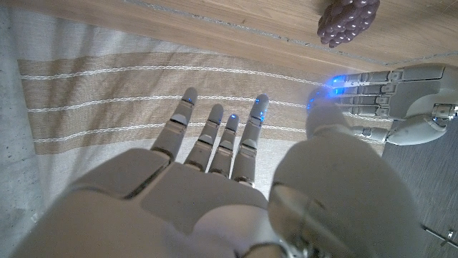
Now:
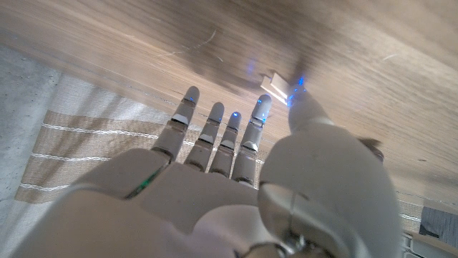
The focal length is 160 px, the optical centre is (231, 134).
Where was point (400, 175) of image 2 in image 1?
[393, 26]
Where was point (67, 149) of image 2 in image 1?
[62, 98]
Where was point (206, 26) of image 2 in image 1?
out of view
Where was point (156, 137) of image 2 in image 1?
[147, 67]
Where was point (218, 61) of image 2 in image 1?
out of view
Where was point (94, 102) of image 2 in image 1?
[64, 39]
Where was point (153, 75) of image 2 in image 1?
out of view
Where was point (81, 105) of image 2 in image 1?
[53, 47]
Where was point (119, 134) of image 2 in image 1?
[108, 72]
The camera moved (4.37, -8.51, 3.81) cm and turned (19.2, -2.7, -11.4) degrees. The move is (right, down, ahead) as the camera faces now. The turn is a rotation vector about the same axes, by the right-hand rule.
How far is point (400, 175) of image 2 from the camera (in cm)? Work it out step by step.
In image 1: (393, 26)
Lens distortion: small, but non-square pixels can throw off triangulation
Depth by eye ~ 29.1 cm
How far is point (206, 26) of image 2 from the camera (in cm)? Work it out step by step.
In image 1: out of view, so can't triangulate
Depth by eye ~ 11.2 cm
